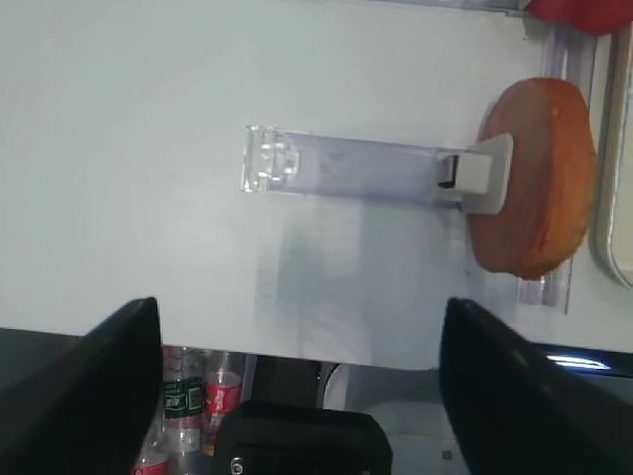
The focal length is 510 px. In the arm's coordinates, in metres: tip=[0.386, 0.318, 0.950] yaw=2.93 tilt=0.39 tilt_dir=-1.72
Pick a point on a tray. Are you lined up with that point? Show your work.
Tray: at (613, 233)
Going straight down, the gripper lands at: (305, 252)
Gap right in the picture ≈ 0.175 m
Gap up in the picture ≈ 0.009 m
Picture right, in the arm's axes = (cos(yaw), sin(yaw)) = (cos(2.93), sin(2.93)) = (-0.978, 0.210)
Picture up, in the arm's axes = (-sin(yaw), cos(yaw)) = (-0.210, -0.978)
Move = gap right · picture right + gap up · picture up = 0.175 · (-0.978, 0.210) + 0.009 · (-0.210, -0.978) = (-0.173, 0.028) m
New position = tip + move = (0.386, 0.318) + (-0.173, 0.028) = (0.213, 0.346) m
Length of the move = √((-0.173)² + 0.028²) = 0.175 m
Lined up (within 0.02 m)? 0.175 ≥ 0.02, so no
